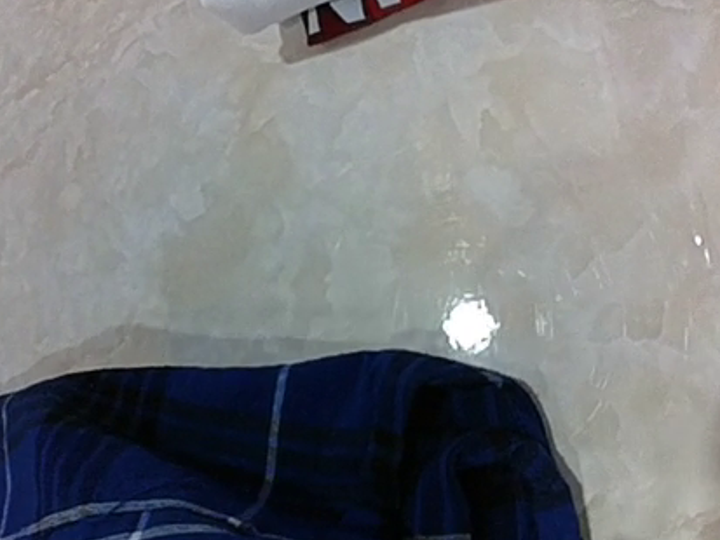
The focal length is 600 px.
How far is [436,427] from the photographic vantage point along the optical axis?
167 mm

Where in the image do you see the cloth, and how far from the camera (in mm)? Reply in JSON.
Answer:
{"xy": [206, 506], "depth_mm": 167}

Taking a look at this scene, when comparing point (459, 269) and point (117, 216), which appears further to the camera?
point (117, 216)

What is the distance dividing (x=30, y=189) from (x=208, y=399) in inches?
7.23

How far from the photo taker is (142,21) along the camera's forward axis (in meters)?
0.28

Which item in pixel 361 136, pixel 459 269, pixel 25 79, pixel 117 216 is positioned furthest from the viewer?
pixel 25 79

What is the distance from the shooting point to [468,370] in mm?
176

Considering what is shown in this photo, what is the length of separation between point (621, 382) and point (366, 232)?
97mm

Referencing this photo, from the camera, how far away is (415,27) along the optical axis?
211mm

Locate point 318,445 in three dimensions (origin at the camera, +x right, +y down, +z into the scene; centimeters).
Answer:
(-1.3, 5.3, 17.6)

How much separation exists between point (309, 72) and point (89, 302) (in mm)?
142

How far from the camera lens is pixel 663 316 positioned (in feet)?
0.53

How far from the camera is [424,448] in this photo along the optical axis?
16.6 cm

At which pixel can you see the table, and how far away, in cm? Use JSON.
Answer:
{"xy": [502, 225], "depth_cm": 18.6}

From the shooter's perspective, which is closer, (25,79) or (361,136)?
(361,136)

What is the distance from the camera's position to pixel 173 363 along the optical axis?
228mm

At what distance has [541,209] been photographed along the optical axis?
0.18 meters

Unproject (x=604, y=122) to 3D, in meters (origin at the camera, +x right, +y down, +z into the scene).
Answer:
(0.078, -0.049, 0.178)

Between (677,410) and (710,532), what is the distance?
0.128 feet
